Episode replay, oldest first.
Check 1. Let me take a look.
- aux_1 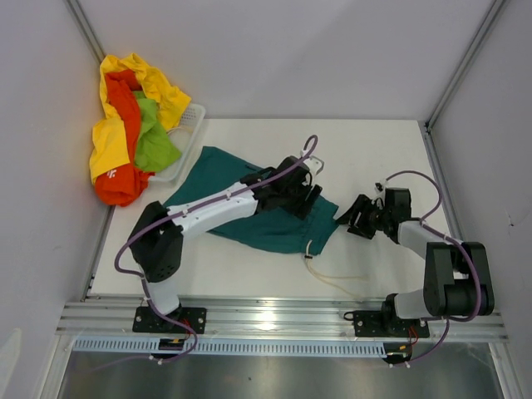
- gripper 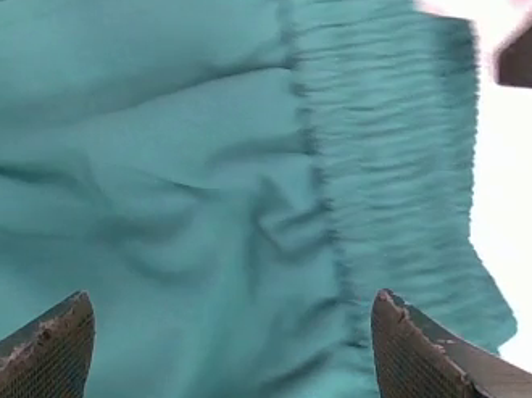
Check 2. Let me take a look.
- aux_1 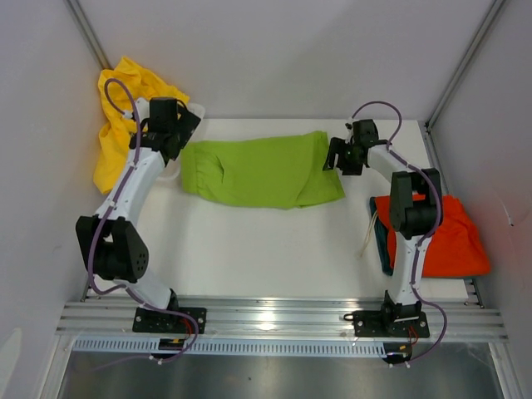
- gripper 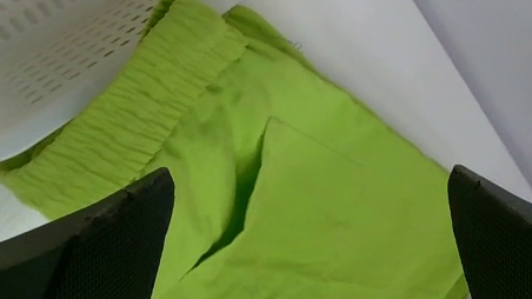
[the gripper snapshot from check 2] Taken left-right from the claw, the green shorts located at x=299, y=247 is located 0.3 inches to the left.
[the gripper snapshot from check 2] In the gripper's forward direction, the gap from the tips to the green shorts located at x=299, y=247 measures 3.7 inches.
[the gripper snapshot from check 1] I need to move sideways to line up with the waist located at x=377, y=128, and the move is 2.3 inches to the right.
